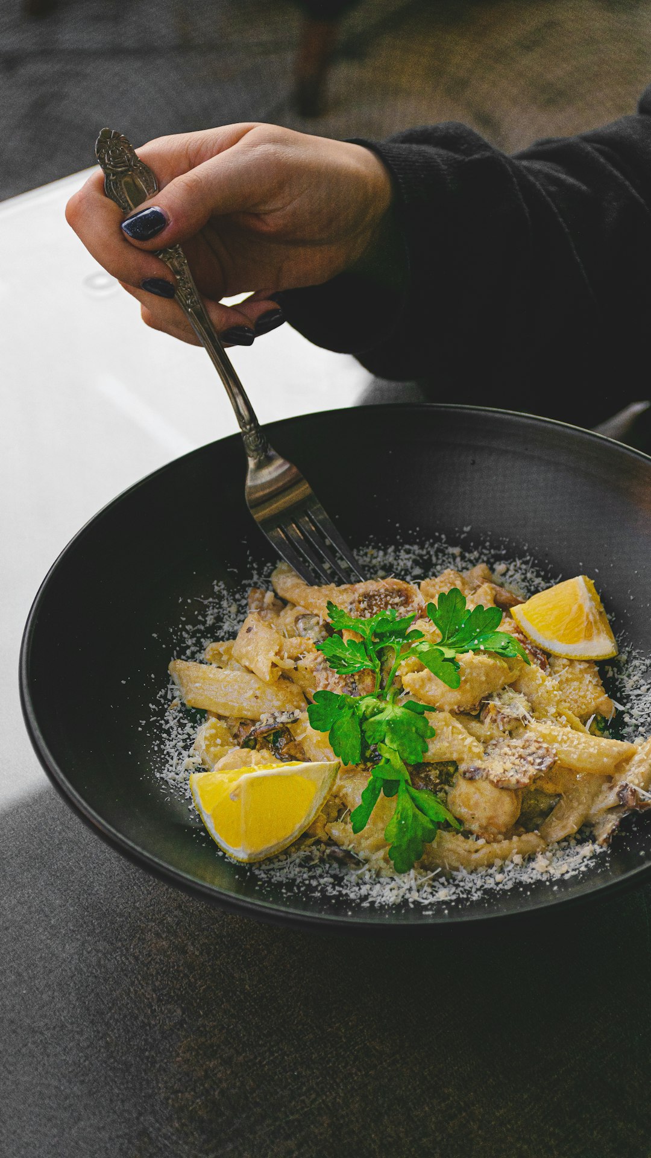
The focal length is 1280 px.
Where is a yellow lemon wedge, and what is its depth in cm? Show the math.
Pixel: (262, 805)
Endpoints: (203, 820), (331, 786)
Size in the image = √((331 − 203)² + (820 − 786)²) = 132 px
Real size ≈ 4.4 cm
Depth = focal length × real size / size in the image = 1280 × 4.4 / 132 = 42.7 cm
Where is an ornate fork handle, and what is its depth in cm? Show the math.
Pixel: (128, 198)
Endpoints: (102, 129), (266, 458)
Size in the image = √((266 − 102)² + (458 − 129)²) = 368 px
Real size ≈ 14.8 cm
Depth = focal length × real size / size in the image = 1280 × 14.8 / 368 = 51.5 cm
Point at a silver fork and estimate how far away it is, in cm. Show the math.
Pixel: (266, 465)
Endpoints: (102, 129), (328, 580)
Size in the image = √((328 − 102)² + (580 − 129)²) = 504 px
Real size ≈ 21.2 cm
Depth = focal length × real size / size in the image = 1280 × 21.2 / 504 = 53.8 cm
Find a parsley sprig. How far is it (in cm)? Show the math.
Pixel: (392, 717)
Endpoints: (396, 870), (445, 592)
Size in the image = √((445 − 396)² + (870 − 592)²) = 282 px
Real size ≈ 9.8 cm
Depth = focal length × real size / size in the image = 1280 × 9.8 / 282 = 44.5 cm
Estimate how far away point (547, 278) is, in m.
0.62
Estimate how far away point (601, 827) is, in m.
0.43
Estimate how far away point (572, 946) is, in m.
0.43
